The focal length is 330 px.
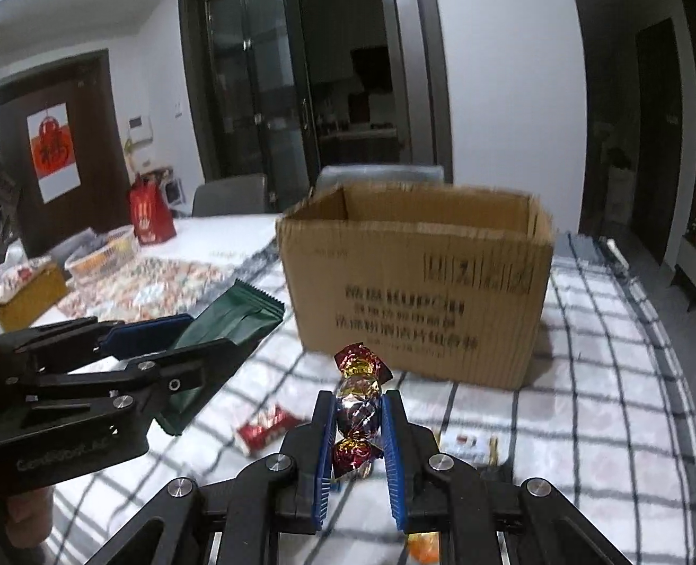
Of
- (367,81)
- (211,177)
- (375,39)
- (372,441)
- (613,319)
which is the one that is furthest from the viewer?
(367,81)

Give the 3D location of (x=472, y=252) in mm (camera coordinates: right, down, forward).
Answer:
(87, -22, 218)

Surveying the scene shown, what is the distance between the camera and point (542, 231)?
9.45 inches

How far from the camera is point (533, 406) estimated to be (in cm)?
24.5

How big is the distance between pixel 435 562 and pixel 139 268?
86.0cm

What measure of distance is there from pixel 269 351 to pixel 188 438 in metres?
0.14

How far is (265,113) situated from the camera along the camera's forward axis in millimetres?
1690

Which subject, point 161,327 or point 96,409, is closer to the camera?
point 96,409

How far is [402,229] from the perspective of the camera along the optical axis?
233mm

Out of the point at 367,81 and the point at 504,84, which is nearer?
the point at 504,84

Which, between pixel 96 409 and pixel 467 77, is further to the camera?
pixel 467 77

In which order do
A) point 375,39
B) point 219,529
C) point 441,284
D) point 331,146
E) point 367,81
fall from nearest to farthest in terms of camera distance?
point 219,529 → point 441,284 → point 375,39 → point 367,81 → point 331,146

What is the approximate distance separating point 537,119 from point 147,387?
144.7cm

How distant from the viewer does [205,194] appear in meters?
1.05

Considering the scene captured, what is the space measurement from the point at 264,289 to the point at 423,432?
44.6 centimetres

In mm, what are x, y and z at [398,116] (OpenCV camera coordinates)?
(255, -877, 1550)

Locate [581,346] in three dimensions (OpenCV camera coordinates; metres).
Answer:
(0.263, 0.067, 0.295)

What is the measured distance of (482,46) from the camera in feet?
3.24

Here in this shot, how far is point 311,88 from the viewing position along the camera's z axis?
1.52 m

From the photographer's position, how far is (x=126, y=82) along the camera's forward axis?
5.416 ft

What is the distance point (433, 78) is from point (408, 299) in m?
1.30

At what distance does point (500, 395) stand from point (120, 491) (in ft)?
1.22

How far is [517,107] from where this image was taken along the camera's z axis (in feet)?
3.48
